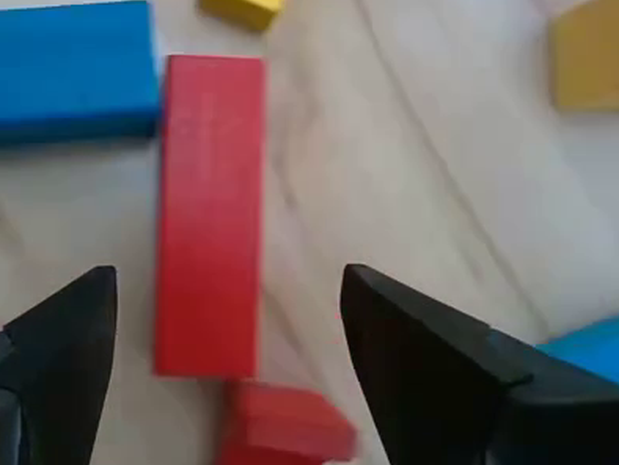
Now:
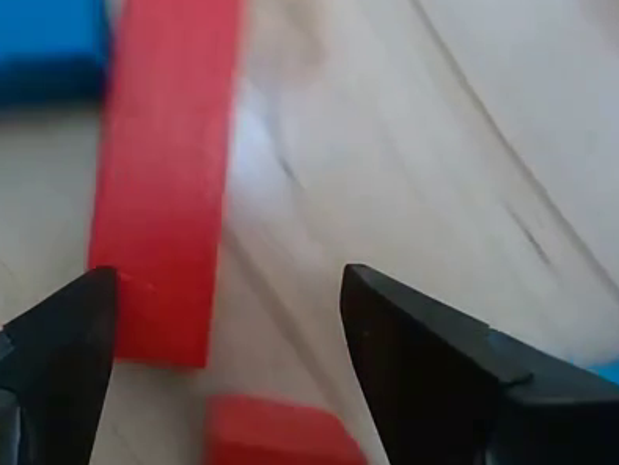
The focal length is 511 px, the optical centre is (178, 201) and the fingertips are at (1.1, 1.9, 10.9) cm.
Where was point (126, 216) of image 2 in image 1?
[177, 244]
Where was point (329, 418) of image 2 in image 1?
[319, 399]
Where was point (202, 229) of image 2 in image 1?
[241, 262]
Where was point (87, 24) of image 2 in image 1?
[149, 83]
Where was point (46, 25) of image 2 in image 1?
[118, 84]
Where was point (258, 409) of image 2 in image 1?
[262, 396]
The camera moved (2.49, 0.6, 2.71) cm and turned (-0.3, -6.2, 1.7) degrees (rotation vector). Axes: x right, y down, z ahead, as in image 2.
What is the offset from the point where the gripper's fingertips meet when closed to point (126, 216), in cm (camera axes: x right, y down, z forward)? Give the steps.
Same point in image 1: (177, 244)
Lens distortion: small
Without the rotation = (177, 244) rotated by (0.3, 6.2, -1.7) degrees = (234, 241)
Shift in x = 234 − 126 = 108 px
Pixels from centre = 234 − 178 = 56 px
Depth = (focal length × move right − pixels from centre × move ahead) ÷ shift = (511 × 2.49 − 56 × 2.71) ÷ 108 = (1272.39 − 151.76) ÷ 108 = 1120.63 ÷ 108 = 10.4 cm
Right of the camera = (x − centre x) × depth ÷ focal length = (126 − 178) × 10.4 ÷ 511 = -1.1 cm
Down from the camera = (y − centre y) × depth ÷ focal length = (216 − 201) × 10.4 ÷ 511 = 0.3 cm
From the fingertips = (right, down, depth) − fingertips = (-1.1, 0.3, 10.4) − (1.1, 1.9, 10.9) = (-2.2, -1.6, -0.5) cm
Is that point where the fingertips would close? maybe
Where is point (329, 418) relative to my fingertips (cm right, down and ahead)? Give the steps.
Same point in image 1: (319, 399)
Lens distortion: small
Without the rotation = (319, 399) rotated by (0.3, 6.2, -1.7) degrees = (386, 398)
Shift in x = 386 − 329 = 57 px
Pixels from centre = 386 − 178 = 208 px
Depth = (focal length × move right − pixels from centre × move ahead) ÷ shift = (511 × 2.49 − 208 × 2.71) ÷ 57 = (1272.39 − 563.68) ÷ 57 = 708.71 ÷ 57 = 12.4 cm
Right of the camera = (x − centre x) × depth ÷ focal length = (329 − 178) × 12.4 ÷ 511 = 3.7 cm
Down from the camera = (y − centre y) × depth ÷ focal length = (418 − 201) × 12.4 ÷ 511 = 5.3 cm
From the fingertips = (right, down, depth) − fingertips = (3.7, 5.3, 12.4) − (1.1, 1.9, 10.9) = (2.6, 3.4, 1.5) cm
Is that point where the fingertips would close? no
